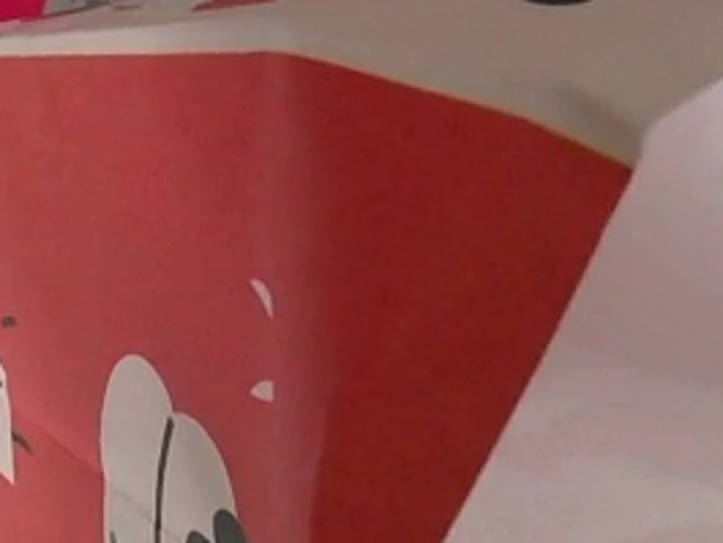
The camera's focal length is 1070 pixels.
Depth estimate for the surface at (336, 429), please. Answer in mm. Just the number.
77
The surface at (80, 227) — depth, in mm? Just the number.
118
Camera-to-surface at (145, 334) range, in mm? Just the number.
110
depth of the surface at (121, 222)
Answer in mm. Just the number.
109
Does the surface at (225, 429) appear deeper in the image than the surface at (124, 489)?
No.
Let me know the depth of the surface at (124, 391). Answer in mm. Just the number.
119
